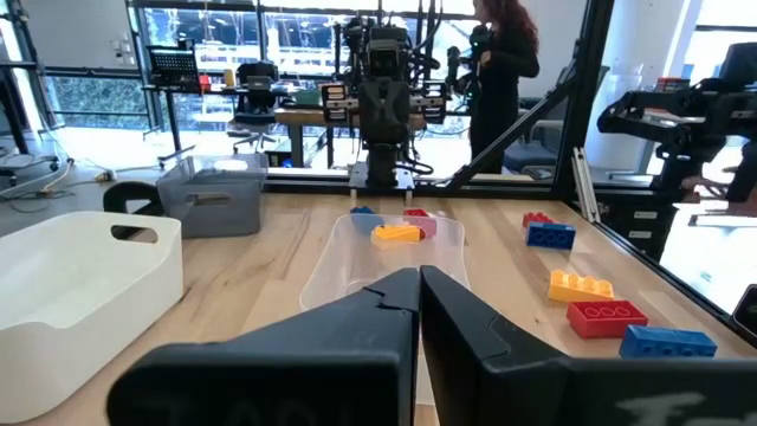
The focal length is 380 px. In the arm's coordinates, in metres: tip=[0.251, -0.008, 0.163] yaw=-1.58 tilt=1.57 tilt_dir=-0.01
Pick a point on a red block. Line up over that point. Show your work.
Red block: pixel (600, 318)
Spot straight below the gripper: below the image
Offset right in the image ~ 0.211 m
Offset up in the image ~ 0.222 m
Image right, in the arm's axes = (cos(yaw), sin(yaw)) = (cos(-1.58), sin(-1.58)) = (-0.009, -1.000)
Image up, in the arm's axes = (-sin(yaw), cos(yaw)) = (1.000, -0.009)
Move = offset right * image right + offset up * image up = 0.211 * (-0.009, -1.000) + 0.222 * (1.000, -0.009) = (0.220, -0.213) m
Target = tip + move = (0.251, -0.008) + (0.220, -0.213) = (0.471, -0.221) m
Length of the move = sqrt(0.220**2 + (-0.213)**2) = 0.306 m
Already lined up (within 0.02 m)? 0.306 >= 0.02, so no
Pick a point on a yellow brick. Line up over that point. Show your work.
Yellow brick: pixel (571, 289)
Spot straight below the gripper: below the image
Offset right in the image ~ 0.210 m
Offset up in the image ~ 0.281 m
Image right, in the arm's axes = (cos(yaw), sin(yaw)) = (cos(-1.58), sin(-1.58)) = (-0.009, -1.000)
Image up, in the arm's axes = (-sin(yaw), cos(yaw)) = (1.000, -0.009)
Move = offset right * image right + offset up * image up = 0.210 * (-0.009, -1.000) + 0.281 * (1.000, -0.009) = (0.279, -0.213) m
Target = tip + move = (0.251, -0.008) + (0.279, -0.213) = (0.530, -0.221) m
Length of the move = sqrt(0.279**2 + (-0.213)**2) = 0.351 m
Already lined up (within 0.02 m)? 0.351 >= 0.02, so no
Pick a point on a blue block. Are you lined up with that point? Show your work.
Blue block: pixel (651, 342)
Spot straight below the gripper: below the image
Offset right in the image ~ 0.233 m
Offset up in the image ~ 0.181 m
Image right, in the arm's axes = (cos(yaw), sin(yaw)) = (cos(-1.58), sin(-1.58)) = (-0.009, -1.000)
Image up, in the arm's axes = (-sin(yaw), cos(yaw)) = (1.000, -0.009)
Move = offset right * image right + offset up * image up = 0.233 * (-0.009, -1.000) + 0.181 * (1.000, -0.009) = (0.179, -0.235) m
Target = tip + move = (0.251, -0.008) + (0.179, -0.235) = (0.430, -0.243) m
Length of the move = sqrt(0.179**2 + (-0.235)**2) = 0.295 m
Lined up (within 0.02 m)? 0.295 >= 0.02, so no
